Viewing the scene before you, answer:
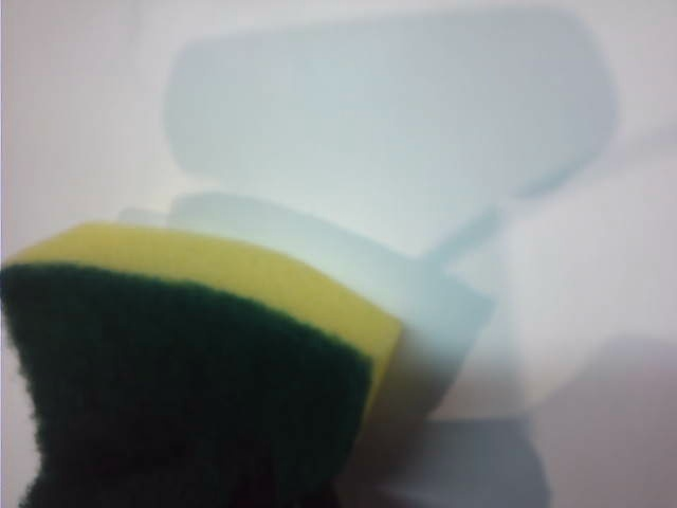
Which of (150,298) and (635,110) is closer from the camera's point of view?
(635,110)

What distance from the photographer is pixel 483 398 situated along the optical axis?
0.247ft

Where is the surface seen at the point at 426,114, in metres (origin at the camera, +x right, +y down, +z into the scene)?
(0.013, -0.021, 0.074)

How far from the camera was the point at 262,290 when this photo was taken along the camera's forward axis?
85 millimetres

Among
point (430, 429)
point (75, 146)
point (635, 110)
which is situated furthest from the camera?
point (75, 146)

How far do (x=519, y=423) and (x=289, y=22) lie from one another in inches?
2.91

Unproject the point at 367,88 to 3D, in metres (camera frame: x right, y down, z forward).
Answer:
(0.004, -0.026, 0.076)

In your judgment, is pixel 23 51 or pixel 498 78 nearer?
pixel 498 78

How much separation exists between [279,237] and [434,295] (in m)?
0.030

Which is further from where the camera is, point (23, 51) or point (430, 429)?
point (23, 51)

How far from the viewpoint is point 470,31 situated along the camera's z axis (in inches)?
2.71

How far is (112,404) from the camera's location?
9.2 cm

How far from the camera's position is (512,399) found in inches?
2.88

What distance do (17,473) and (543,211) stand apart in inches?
6.27

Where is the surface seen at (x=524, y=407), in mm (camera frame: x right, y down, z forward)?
(27, 23, 73)

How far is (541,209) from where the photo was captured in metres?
0.069

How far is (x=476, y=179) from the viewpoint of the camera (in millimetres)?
72

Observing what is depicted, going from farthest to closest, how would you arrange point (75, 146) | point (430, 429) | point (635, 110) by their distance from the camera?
1. point (75, 146)
2. point (430, 429)
3. point (635, 110)

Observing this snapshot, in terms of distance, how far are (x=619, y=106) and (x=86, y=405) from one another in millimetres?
103

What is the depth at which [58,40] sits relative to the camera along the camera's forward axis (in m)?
0.104

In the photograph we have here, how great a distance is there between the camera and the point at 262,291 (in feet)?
0.280
